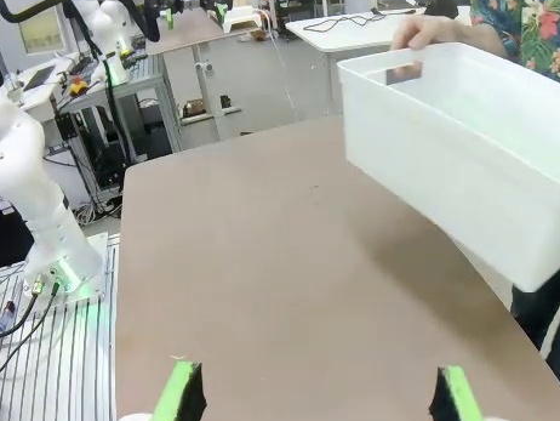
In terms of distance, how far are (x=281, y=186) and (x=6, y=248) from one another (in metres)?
1.972

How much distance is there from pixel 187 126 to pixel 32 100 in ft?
4.788

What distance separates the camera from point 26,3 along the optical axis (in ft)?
9.028

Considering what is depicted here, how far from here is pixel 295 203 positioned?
0.890 meters

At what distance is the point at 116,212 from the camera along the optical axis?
8.341 feet

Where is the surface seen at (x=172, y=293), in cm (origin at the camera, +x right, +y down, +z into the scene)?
(-18.8, 14.2, 73.3)

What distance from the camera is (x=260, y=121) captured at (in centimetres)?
337.2

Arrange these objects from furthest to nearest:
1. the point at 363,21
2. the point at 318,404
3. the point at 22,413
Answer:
the point at 363,21, the point at 22,413, the point at 318,404

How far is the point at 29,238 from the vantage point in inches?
84.61

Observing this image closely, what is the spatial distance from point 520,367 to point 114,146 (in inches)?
104.65

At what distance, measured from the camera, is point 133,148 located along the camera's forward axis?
2.690m

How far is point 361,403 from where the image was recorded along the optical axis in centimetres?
52.1

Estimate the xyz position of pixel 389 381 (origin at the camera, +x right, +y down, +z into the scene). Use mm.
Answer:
(148, 230, 541)

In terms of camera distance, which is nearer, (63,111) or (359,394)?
(359,394)

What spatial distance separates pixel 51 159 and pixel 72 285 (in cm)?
179.0

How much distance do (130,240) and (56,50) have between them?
2.677 m

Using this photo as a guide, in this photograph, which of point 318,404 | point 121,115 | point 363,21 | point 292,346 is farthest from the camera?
point 121,115

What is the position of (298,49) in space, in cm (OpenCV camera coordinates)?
(20.9, -187.0, 478.9)

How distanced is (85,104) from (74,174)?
0.468 meters

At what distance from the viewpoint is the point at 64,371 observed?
783mm

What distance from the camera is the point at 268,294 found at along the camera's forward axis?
701 mm

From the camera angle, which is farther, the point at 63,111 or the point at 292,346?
the point at 63,111

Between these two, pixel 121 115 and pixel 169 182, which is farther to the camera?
pixel 121 115
